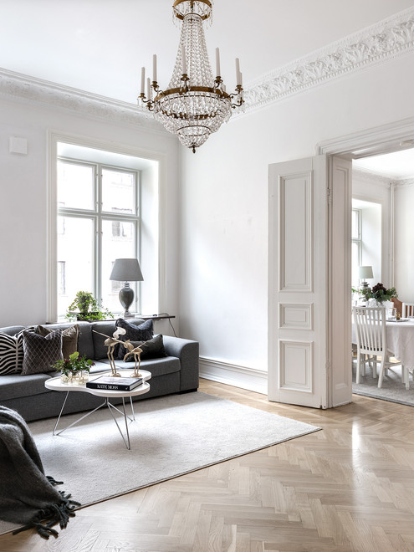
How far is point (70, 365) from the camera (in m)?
3.68
